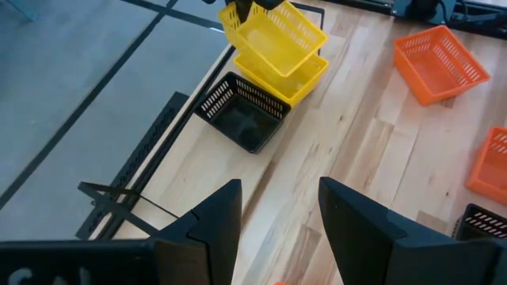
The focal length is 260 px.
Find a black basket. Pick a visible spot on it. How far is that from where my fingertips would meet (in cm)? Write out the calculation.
Where the fingertips would meet: pixel (279, 190), depth ≈ 11.0 cm
Black basket: pixel (240, 109), depth ≈ 54.7 cm
Forward = object depth - fingertip depth = 54.7 - 11.0 = 43.7 cm
Right of the fingertips ≈ -4.3 cm
Down from the fingertips ≈ -9.5 cm
Total distance = √(forward² + right² + down²) = √(43.7² + (-4.3)² + (-9.5)²) = 44.9 cm
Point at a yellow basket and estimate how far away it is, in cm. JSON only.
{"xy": [277, 32], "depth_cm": 50.2}
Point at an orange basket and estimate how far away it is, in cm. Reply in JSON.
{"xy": [440, 70], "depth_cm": 55.4}
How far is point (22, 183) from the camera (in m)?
1.653
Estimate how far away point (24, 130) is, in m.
1.838
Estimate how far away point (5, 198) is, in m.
1.624
